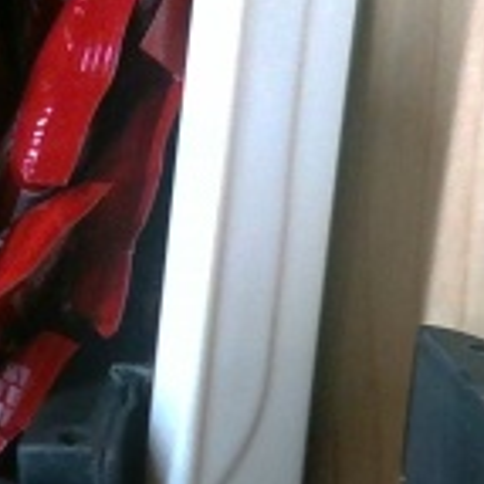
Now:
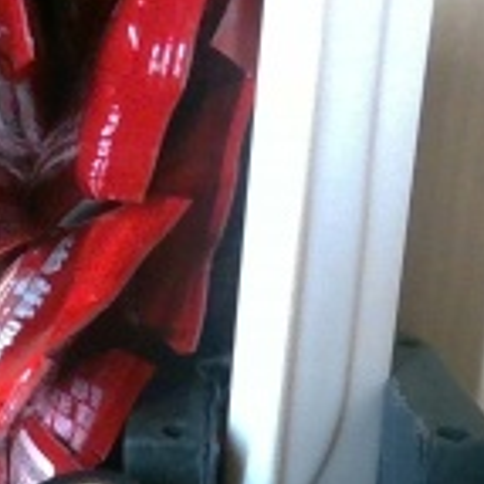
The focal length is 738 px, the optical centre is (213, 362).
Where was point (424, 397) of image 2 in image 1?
on the gripper
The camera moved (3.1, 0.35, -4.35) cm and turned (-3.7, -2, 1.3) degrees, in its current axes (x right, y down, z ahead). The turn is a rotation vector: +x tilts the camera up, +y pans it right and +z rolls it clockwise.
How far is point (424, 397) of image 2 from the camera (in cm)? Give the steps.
Same point in image 1: it moves with the camera, so can't triangulate
Estimated depth ~ 8.0 cm
